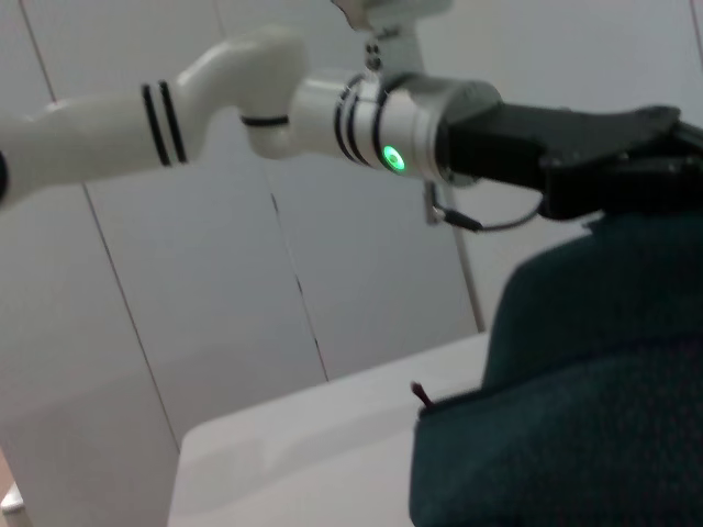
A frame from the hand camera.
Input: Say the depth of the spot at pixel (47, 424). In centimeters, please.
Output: 135.1 centimeters
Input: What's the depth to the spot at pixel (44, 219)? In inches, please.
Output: 49.4 inches
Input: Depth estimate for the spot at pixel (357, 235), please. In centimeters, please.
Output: 134.1 centimeters
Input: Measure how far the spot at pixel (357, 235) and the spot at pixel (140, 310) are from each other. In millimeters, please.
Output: 455 millimeters
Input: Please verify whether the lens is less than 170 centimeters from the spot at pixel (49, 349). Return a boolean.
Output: true
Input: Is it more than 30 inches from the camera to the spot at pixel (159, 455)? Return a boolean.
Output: true
